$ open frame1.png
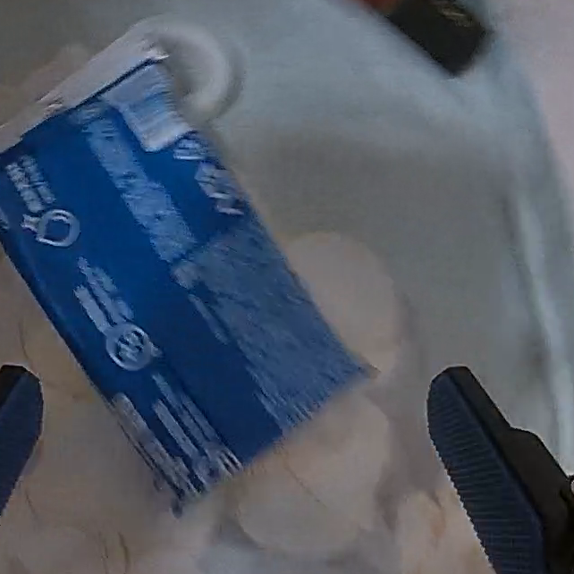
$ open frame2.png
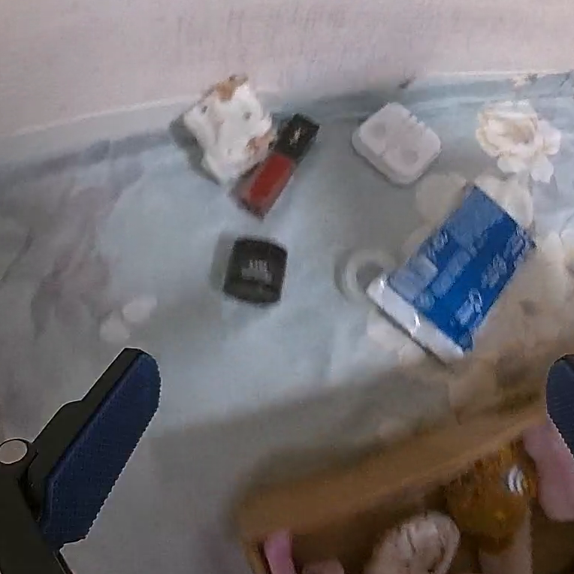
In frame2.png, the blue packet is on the right.
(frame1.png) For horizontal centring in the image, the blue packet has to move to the right.
